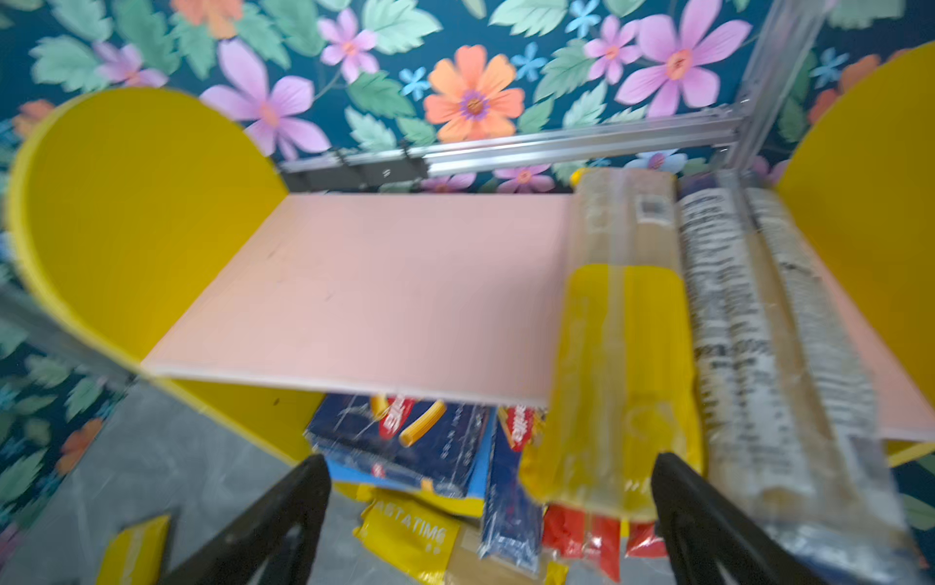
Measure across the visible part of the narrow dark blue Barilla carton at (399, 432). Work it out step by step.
True size ≈ 20.8 cm
Opposite edges: (318, 409), (476, 454)
Apparent size = √((476 − 318)² + (454 − 409)²) = 164 px
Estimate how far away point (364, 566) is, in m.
0.476
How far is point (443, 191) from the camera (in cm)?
48.9
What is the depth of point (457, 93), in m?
0.396
